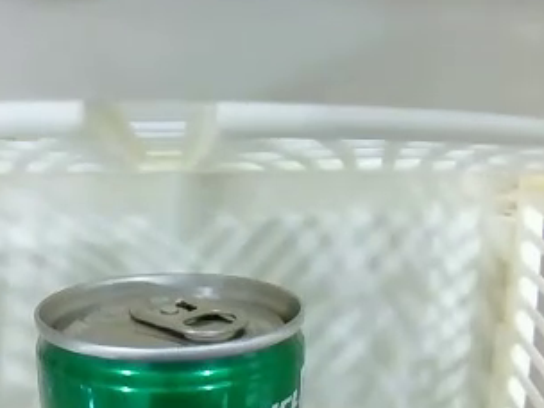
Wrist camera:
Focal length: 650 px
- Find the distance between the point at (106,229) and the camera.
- 196 mm.
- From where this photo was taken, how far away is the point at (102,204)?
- 194 mm.
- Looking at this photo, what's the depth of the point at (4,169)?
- 185 mm.
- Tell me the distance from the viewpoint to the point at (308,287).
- 209 mm.
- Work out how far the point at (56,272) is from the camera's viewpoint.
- 196 mm.
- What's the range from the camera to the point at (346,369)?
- 218 mm.
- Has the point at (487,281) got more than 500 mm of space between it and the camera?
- No.
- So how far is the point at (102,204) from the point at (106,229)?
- 8 mm.
